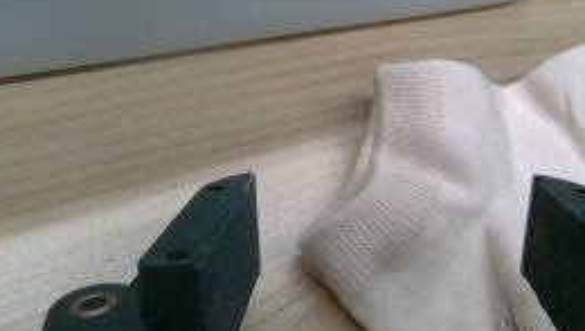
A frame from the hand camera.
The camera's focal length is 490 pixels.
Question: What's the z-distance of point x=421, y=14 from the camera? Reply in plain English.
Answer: Roughly 18.5 centimeters.

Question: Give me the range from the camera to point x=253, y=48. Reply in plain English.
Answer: That's 16.4 centimeters.

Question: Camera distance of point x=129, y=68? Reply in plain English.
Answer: 15.1 centimeters.

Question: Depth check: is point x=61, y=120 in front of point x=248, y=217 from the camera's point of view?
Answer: no

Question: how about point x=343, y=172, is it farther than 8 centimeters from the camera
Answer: yes

